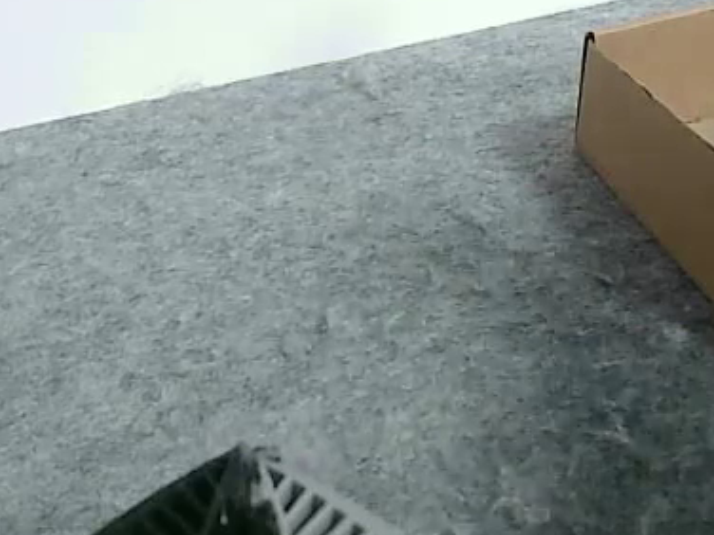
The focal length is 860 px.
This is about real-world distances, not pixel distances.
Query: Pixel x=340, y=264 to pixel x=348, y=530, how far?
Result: Roughly 217 mm.
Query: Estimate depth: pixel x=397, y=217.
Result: Roughly 344 mm.
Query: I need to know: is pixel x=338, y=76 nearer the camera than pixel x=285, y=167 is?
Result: Nope.
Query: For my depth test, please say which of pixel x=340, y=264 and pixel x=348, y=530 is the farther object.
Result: Pixel x=340, y=264.
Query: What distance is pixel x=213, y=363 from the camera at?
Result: Roughly 286 mm.
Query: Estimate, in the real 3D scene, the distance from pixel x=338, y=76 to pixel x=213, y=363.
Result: Roughly 207 mm.
